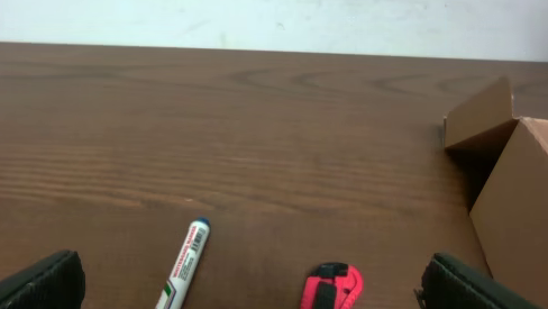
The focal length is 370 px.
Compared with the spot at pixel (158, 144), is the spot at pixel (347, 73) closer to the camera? No.
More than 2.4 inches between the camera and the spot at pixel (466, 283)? Yes.
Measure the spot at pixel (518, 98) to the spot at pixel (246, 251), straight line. The estimated distance from the spot at pixel (246, 251) to the spot at pixel (518, 98) is 17.5 inches.
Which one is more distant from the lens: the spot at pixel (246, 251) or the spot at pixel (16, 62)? Of the two, the spot at pixel (246, 251) and the spot at pixel (16, 62), the farther is the spot at pixel (16, 62).
